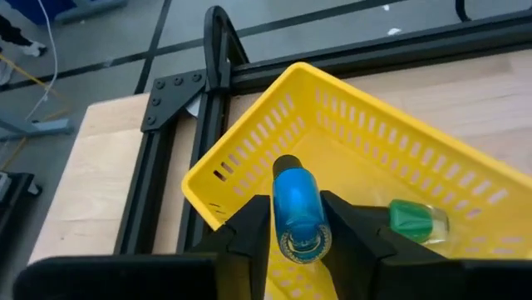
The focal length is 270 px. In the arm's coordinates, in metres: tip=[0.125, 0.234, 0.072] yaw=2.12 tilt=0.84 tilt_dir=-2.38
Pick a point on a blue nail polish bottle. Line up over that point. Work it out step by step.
Blue nail polish bottle: at (298, 211)
Spot straight below the gripper: (293, 199)
Error right in the picture ~ 0.005 m
Error up in the picture ~ -0.010 m
Picture right, in the arm's axes = (cos(yaw), sin(yaw)) = (cos(2.12), sin(2.12)) = (-0.522, 0.853)
Picture up, in the arm's axes = (-sin(yaw), cos(yaw)) = (-0.853, -0.522)
Move = error right * picture right + error up * picture up = 0.005 * (-0.522, 0.853) + (-0.010) * (-0.853, -0.522) = (0.006, 0.009) m
New position = tip + move = (0.125, 0.234) + (0.006, 0.009) = (0.131, 0.243) m
Distance to move = sqrt(0.006**2 + 0.009**2) = 0.011 m
Lined up to begin with (within 0.02 m)? 0.011 < 0.02, so yes
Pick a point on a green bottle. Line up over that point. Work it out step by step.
Green bottle: at (419, 222)
Spot straight below the gripper: (293, 199)
Error right in the picture ~ 0.063 m
Error up in the picture ~ 0.001 m
Picture right, in the arm's axes = (cos(yaw), sin(yaw)) = (cos(2.12), sin(2.12)) = (-0.522, 0.853)
Picture up, in the arm's axes = (-sin(yaw), cos(yaw)) = (-0.853, -0.522)
Move = error right * picture right + error up * picture up = 0.063 * (-0.522, 0.853) + 0.001 * (-0.853, -0.522) = (-0.034, 0.053) m
New position = tip + move = (0.125, 0.234) + (-0.034, 0.053) = (0.091, 0.287) m
Distance to move = sqrt((-0.034)**2 + 0.053**2) = 0.063 m
Lined up to begin with (within 0.02 m)? 0.063 >= 0.02, so no
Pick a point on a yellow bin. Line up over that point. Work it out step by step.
Yellow bin: at (241, 158)
Spot straight below the gripper: (293, 199)
Error right in the picture ~ -0.042 m
Error up in the picture ~ 0.049 m
Picture right, in the arm's axes = (cos(yaw), sin(yaw)) = (cos(2.12), sin(2.12)) = (-0.522, 0.853)
Picture up, in the arm's axes = (-sin(yaw), cos(yaw)) = (-0.853, -0.522)
Move = error right * picture right + error up * picture up = -0.042 * (-0.522, 0.853) + 0.049 * (-0.853, -0.522) = (-0.020, -0.061) m
New position = tip + move = (0.125, 0.234) + (-0.020, -0.061) = (0.105, 0.173) m
Distance to move = sqrt((-0.020)**2 + (-0.061)**2) = 0.064 m
Lined up to begin with (within 0.02 m)? 0.064 >= 0.02, so no
